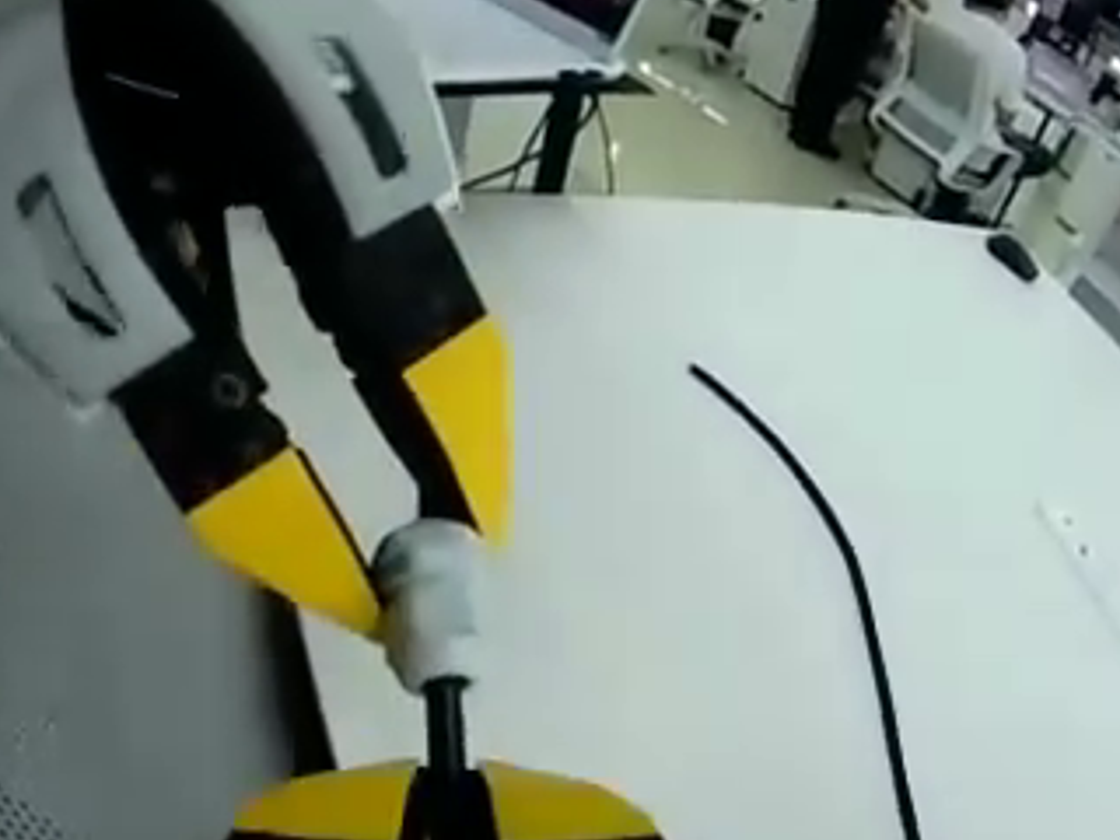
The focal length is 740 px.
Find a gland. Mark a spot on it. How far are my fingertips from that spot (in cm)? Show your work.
Where the fingertips would meet: pixel (479, 780), depth ≈ 12.5 cm
Gland: pixel (432, 593), depth ≈ 12.1 cm
Ahead = object depth − fingertip depth = 12.1 − 12.5 = -0.4 cm
Right of the fingertips ≈ -0.8 cm
Down from the fingertips ≈ -3.7 cm
Distance = √(ahead² + right² + down²) = √((-0.4)² + (-0.8)² + (-3.7)²) = 3.8 cm
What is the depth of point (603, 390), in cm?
48.2
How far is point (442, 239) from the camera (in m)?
0.121
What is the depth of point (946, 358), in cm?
61.0
